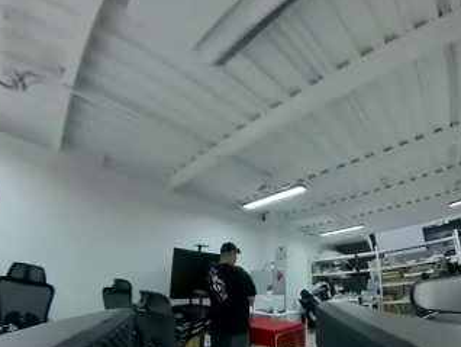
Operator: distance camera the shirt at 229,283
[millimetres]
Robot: approximately 2243 millimetres
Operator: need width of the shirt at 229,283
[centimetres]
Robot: approximately 40.7 centimetres
